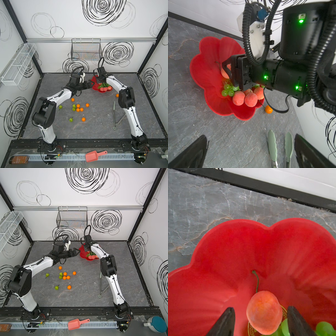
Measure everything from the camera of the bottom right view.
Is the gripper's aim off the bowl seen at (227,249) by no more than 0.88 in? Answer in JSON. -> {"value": false}
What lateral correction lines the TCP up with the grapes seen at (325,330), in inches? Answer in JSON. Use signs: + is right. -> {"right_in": 2.8}
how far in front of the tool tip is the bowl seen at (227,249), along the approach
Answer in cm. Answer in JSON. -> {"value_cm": 4.8}
